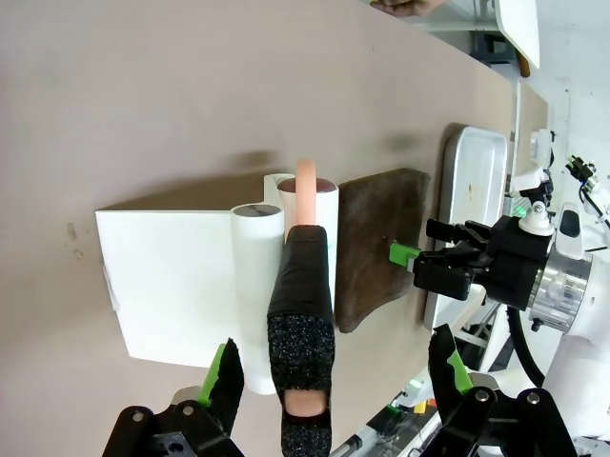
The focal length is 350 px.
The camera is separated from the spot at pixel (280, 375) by 4 inches.
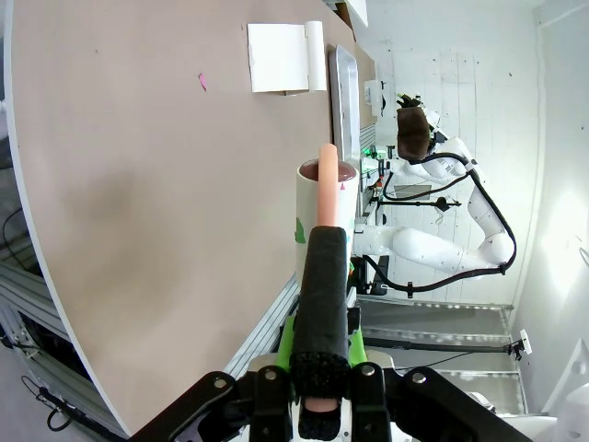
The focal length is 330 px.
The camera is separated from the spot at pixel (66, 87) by 7 inches.
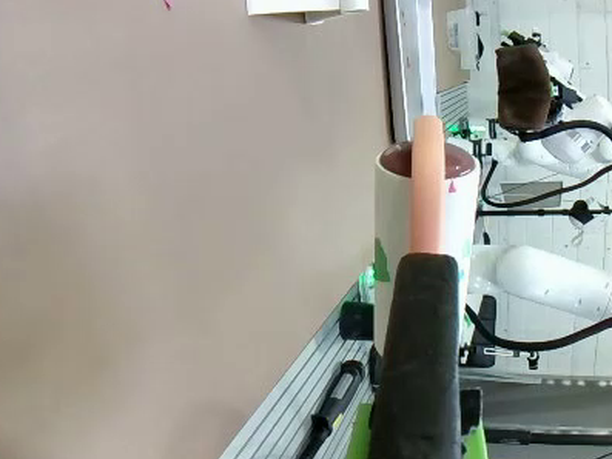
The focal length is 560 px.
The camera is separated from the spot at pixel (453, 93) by 101 inches.
